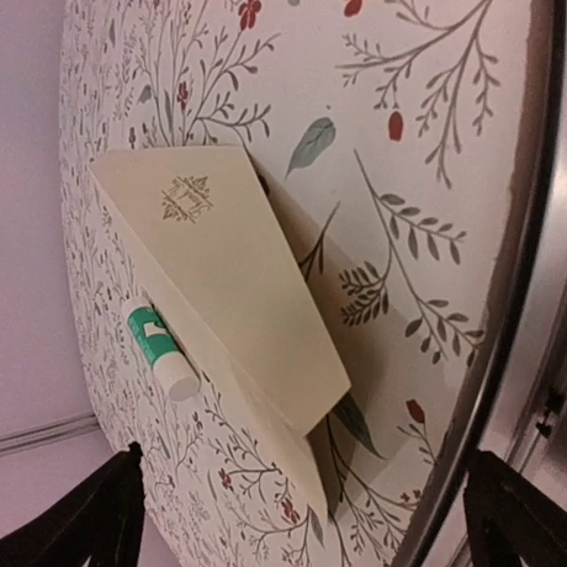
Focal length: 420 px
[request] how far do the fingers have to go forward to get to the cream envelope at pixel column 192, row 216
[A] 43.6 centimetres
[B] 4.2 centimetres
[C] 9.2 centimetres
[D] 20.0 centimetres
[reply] [C]
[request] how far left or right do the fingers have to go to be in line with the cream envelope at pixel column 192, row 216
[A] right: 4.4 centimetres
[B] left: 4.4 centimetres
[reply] [B]
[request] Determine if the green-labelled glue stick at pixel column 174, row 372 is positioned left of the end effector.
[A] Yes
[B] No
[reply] [A]
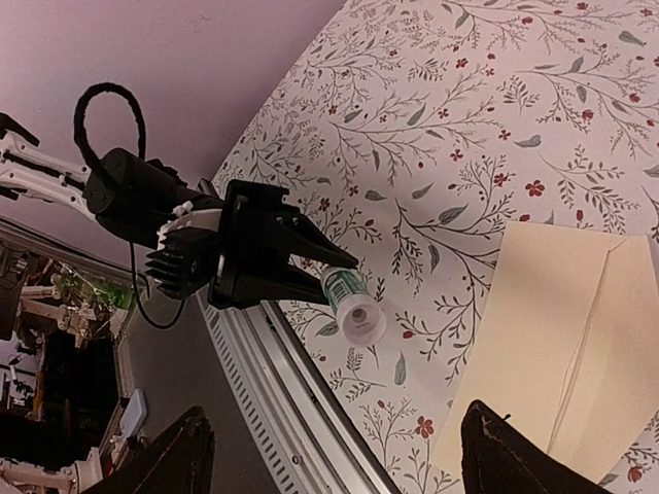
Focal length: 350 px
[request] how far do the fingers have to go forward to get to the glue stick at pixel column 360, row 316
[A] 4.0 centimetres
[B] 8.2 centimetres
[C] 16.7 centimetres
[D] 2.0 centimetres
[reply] [B]
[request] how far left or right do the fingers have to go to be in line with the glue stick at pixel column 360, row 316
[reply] Right: 1.4 centimetres.
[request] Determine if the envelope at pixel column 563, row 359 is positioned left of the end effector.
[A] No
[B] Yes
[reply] [A]
